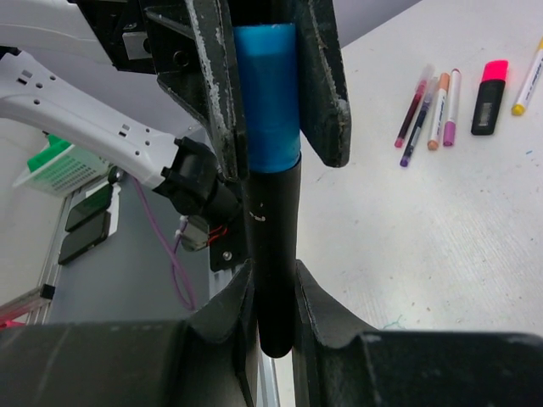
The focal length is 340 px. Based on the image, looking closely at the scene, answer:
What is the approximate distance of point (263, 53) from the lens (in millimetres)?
66

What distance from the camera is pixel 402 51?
52.8cm

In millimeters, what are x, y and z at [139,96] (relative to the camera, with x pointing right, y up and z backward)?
(-286, 232, -684)

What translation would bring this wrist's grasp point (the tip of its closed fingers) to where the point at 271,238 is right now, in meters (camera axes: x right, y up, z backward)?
(-0.001, 0.010, 0.059)

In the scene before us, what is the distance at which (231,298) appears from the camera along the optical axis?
95mm

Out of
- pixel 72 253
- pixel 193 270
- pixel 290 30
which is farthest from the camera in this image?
pixel 72 253

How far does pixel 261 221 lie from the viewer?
0.088 m

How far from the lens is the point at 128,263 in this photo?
627 mm

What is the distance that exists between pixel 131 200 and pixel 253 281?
2.280 feet

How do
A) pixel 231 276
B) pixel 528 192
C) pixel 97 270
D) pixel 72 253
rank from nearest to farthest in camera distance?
pixel 528 192 → pixel 231 276 → pixel 97 270 → pixel 72 253

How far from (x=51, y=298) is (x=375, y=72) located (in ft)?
2.561

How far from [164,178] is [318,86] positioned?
0.380 metres

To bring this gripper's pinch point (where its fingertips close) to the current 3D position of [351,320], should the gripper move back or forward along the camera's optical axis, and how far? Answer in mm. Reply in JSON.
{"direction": "back", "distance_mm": 70}

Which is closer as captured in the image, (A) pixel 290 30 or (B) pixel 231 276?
(A) pixel 290 30

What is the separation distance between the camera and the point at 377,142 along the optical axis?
470mm

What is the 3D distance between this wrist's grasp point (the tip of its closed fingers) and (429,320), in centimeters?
25.9

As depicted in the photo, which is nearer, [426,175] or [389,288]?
[389,288]

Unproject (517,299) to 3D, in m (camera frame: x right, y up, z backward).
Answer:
(0.222, -0.084, -0.305)

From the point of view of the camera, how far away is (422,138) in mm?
436

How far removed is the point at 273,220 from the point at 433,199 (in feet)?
1.164

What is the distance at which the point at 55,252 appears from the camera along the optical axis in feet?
2.613

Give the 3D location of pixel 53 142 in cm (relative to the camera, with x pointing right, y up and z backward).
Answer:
(-58.2, 17.3, -85.2)

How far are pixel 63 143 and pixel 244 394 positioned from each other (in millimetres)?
892

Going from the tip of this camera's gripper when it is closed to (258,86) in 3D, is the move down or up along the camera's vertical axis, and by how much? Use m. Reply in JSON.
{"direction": "up", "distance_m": 0.043}

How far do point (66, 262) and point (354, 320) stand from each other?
32.44 inches

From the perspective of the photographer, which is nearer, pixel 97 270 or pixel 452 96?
pixel 452 96

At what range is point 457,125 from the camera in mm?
418
